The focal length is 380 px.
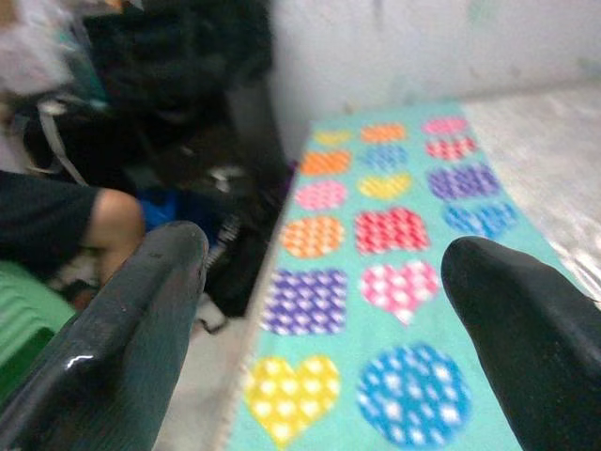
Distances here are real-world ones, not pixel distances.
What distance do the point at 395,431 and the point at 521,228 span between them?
445mm

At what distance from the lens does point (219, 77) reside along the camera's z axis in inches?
37.49

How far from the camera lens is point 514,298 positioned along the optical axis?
7.3cm

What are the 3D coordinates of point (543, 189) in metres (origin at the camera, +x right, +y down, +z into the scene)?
(0.489, -0.073, 0.770)

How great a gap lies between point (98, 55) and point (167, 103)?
0.213 metres

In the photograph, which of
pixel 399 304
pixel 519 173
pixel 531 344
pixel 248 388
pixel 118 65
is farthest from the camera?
pixel 118 65

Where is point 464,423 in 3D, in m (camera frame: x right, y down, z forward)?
(0.179, 0.221, 0.421)

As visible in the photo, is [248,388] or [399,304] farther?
[399,304]

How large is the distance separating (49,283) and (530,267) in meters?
1.032

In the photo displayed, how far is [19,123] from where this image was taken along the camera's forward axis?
44.93 inches

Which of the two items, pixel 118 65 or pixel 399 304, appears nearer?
pixel 399 304

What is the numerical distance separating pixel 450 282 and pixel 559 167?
2.958 feet

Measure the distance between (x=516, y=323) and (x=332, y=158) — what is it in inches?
40.03

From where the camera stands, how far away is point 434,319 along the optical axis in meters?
0.546

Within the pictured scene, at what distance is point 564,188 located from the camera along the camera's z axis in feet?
2.487

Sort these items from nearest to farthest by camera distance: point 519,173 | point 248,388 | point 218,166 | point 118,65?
point 248,388 < point 519,173 < point 118,65 < point 218,166

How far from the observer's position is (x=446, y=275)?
0.101 metres

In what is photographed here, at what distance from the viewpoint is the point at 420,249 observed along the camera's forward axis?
2.242 ft

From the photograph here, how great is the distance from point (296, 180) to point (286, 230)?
22.5cm

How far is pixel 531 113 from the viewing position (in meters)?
1.084

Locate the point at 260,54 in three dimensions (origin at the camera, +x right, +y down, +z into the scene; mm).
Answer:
(-115, -451, 995)

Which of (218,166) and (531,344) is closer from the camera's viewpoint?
(531,344)

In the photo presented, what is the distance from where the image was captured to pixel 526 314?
2.70 inches
